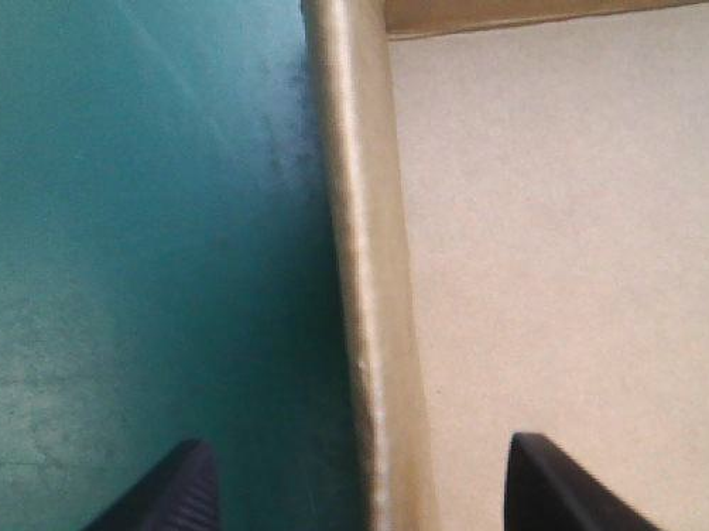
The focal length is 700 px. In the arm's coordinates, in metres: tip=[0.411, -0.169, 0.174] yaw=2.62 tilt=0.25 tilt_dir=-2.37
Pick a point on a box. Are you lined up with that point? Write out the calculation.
Box: pixel (575, 198)
Where the gripper would land: (366, 487)
Gap right in the picture ≈ 0.071 m
Gap up in the picture ≈ 0.050 m
Picture right, in the arm's axes = (cos(yaw), sin(yaw)) = (cos(2.62), sin(2.62)) = (-0.867, 0.498)
Picture up, in the arm's axes = (-sin(yaw), cos(yaw)) = (-0.498, -0.867)
Move = gap right · picture right + gap up · picture up = 0.071 · (-0.867, 0.498) + 0.050 · (-0.498, -0.867) = (-0.086, -0.008) m
Goal = tip + move = (0.411, -0.169) + (-0.086, -0.008) = (0.325, -0.177) m
Length of the move = √((-0.086)² + (-0.008)²) = 0.086 m
Lined up (within 0.02 m)? 0.086 ≥ 0.02, so no
